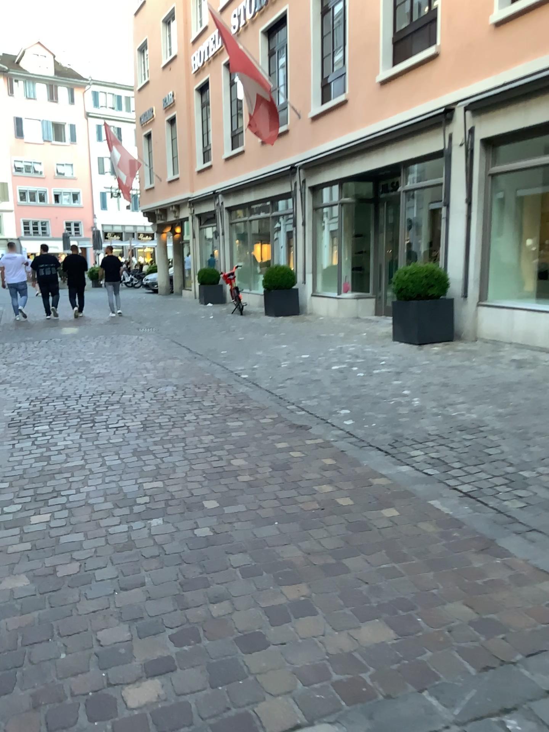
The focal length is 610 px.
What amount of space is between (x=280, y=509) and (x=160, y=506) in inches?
24.0

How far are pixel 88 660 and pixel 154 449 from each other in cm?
219

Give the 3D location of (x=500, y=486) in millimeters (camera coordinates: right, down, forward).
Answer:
(1230, 694, 3297)

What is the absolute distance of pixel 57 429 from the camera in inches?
182

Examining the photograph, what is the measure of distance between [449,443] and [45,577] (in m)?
2.66

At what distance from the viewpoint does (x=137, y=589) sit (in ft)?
7.49

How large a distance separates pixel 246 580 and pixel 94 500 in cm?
119

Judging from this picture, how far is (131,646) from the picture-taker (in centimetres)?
194

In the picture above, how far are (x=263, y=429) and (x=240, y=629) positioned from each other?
2514 mm

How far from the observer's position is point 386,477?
11.4 ft

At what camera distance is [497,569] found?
2.40 m

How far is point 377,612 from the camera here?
2096 millimetres

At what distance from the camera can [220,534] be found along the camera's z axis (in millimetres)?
2744

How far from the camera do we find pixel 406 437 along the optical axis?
4215 millimetres

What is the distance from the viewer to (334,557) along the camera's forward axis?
8.23 feet

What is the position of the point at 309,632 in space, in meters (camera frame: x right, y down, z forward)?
(0.12, 0.89, 1.99)

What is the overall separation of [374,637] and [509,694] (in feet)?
1.39

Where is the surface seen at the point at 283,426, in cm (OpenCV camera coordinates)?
(7, 51, 457)
